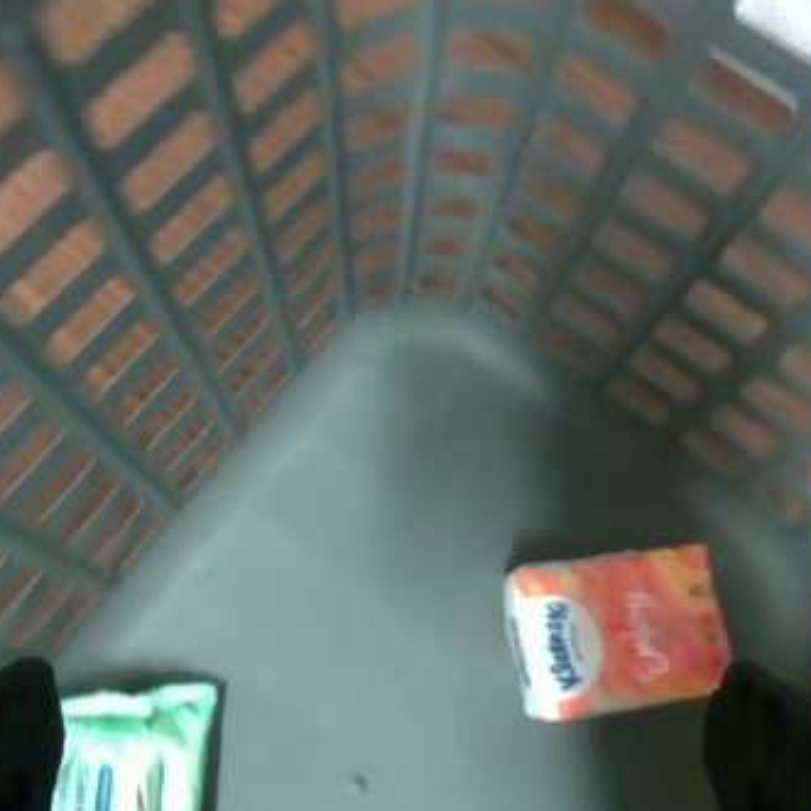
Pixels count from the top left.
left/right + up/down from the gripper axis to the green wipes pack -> left: 0.082 m and down: 0.146 m
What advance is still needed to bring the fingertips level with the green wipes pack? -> about 0.115 m
